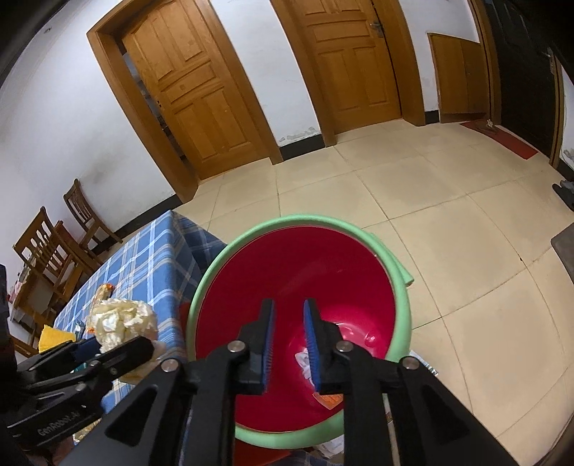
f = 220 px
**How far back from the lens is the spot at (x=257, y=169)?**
1.76 m

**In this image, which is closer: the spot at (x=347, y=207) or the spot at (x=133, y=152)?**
the spot at (x=347, y=207)

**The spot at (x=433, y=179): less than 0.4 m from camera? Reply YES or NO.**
NO

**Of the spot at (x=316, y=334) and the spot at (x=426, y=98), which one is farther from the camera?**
the spot at (x=426, y=98)

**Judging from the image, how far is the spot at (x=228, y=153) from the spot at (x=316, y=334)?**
2.06 m

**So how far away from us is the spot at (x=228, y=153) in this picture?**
1.84 m

